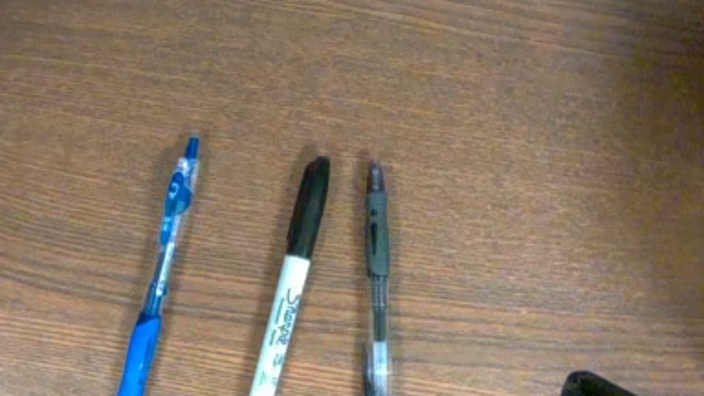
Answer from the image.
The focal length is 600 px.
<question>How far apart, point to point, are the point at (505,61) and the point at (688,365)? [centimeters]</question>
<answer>17.3</answer>
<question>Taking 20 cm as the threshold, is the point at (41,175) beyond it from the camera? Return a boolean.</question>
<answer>True</answer>
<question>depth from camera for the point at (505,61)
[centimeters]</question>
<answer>32.2</answer>
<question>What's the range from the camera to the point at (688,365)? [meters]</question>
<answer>0.310</answer>
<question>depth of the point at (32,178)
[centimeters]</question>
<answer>27.9</answer>
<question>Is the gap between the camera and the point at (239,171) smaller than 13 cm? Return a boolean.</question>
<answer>False</answer>
